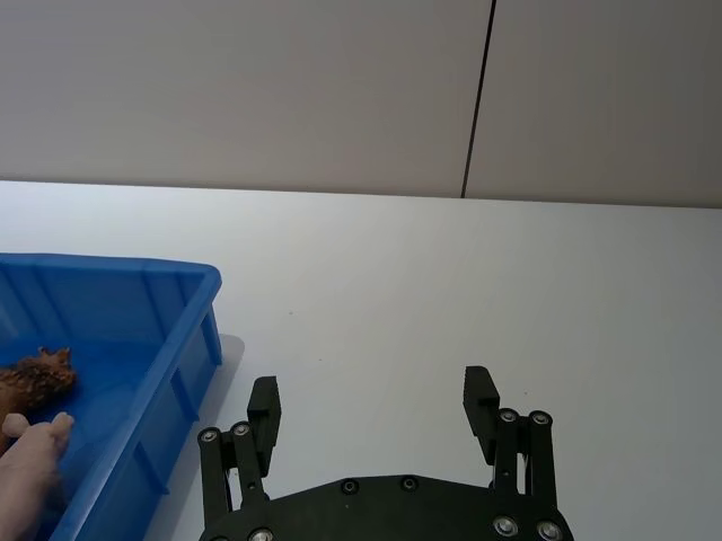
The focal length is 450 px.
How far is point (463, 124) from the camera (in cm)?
48.0
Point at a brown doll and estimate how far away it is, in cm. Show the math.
Location: (40, 375)
Endpoints: (22, 359), (44, 405)
Span in the image = √((44 - 22)² + (405 - 359)²) = 51 px
Real span ≈ 3.2 cm
Distance = focal length × real span / span in the image = 450 × 3.2 / 51 = 28.2 cm
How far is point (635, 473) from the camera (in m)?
0.257
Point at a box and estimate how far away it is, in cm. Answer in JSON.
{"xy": [193, 282], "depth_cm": 28.9}
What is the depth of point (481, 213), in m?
0.495
